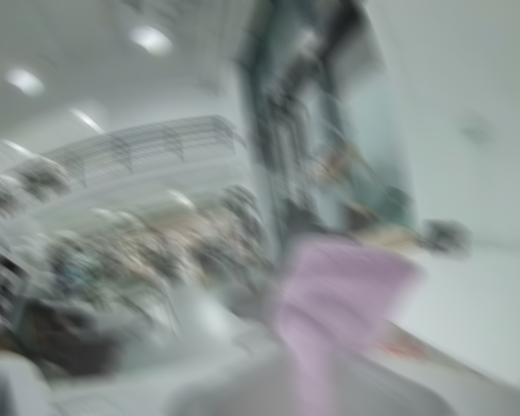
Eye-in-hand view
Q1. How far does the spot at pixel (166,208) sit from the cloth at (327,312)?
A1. 5840 mm.

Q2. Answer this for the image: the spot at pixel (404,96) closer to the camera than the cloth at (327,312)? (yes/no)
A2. No.

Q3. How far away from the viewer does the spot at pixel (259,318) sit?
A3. 1175 mm.

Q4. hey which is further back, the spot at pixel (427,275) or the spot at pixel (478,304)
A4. The spot at pixel (427,275).

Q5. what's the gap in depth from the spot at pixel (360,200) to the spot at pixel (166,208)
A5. 3591 mm.

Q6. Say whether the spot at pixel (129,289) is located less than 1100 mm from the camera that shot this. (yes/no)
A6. No.

